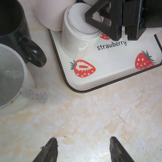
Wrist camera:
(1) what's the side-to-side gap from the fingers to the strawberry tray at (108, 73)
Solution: Probably 76 millimeters right.
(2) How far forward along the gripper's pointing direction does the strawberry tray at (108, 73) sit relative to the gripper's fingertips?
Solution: Approximately 209 millimeters.
